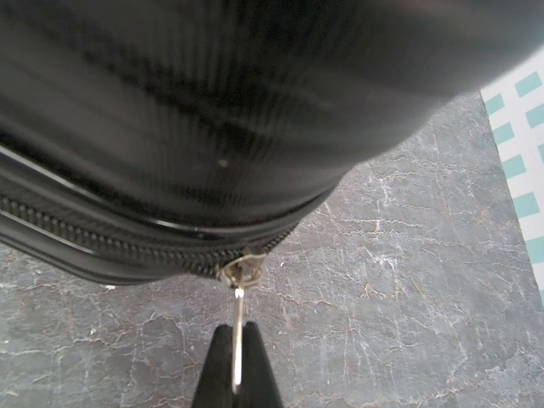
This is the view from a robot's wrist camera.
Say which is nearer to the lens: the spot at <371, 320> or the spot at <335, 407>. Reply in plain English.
Should be the spot at <335, 407>.
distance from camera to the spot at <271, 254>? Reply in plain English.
21.6cm, roughly.
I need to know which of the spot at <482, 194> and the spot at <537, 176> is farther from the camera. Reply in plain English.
The spot at <537, 176> is deeper.
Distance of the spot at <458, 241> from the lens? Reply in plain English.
It's roughly 33.8cm from the lens.
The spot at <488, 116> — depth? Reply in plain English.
It's about 55.4cm away.
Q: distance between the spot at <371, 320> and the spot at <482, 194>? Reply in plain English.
I get 25.9cm.
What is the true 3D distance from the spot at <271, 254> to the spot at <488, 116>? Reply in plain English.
They're about 52.9cm apart.
